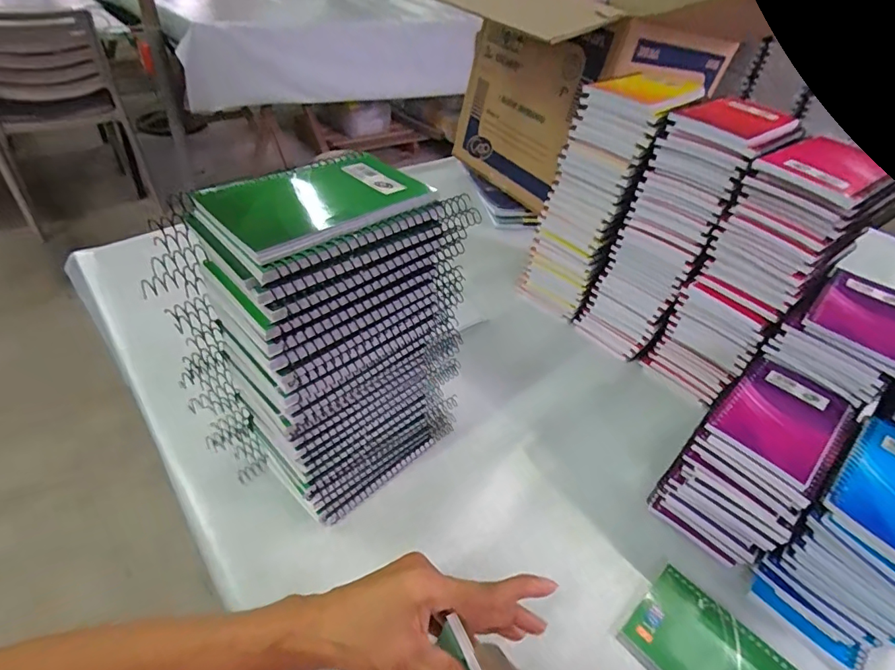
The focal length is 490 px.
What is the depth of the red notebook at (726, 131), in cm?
49.5
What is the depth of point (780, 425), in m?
0.424
